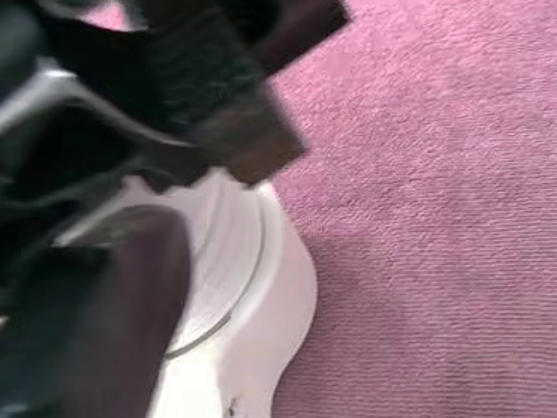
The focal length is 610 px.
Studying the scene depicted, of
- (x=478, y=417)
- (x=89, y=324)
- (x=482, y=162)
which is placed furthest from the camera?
(x=482, y=162)

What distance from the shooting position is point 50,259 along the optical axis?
0.257 feet

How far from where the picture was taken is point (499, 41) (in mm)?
235

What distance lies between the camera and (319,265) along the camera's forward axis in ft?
0.711

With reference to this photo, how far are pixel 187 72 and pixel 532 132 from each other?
0.166 m

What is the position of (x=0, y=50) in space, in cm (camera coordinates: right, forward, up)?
(-3.1, 7.0, 1.8)

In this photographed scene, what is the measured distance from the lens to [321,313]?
207mm

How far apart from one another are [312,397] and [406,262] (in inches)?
2.09

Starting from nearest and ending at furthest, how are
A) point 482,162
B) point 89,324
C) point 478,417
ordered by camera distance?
point 89,324 → point 478,417 → point 482,162

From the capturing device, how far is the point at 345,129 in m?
0.243

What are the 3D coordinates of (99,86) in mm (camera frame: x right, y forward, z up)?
(-21, 73, 15)

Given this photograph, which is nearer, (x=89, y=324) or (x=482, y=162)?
(x=89, y=324)

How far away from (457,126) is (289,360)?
0.104m

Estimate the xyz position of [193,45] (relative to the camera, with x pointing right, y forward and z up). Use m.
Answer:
(-0.011, 0.079, 0.021)

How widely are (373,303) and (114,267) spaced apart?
0.457 ft

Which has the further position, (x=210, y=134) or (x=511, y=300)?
(x=511, y=300)

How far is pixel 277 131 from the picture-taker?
0.088 metres

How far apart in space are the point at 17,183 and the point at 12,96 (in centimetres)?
1.2

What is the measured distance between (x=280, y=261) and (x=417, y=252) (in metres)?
0.060

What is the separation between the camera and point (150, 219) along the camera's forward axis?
0.285 ft

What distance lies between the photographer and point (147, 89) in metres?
0.079

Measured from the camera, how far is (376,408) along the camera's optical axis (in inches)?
7.33

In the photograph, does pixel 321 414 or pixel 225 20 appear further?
pixel 321 414
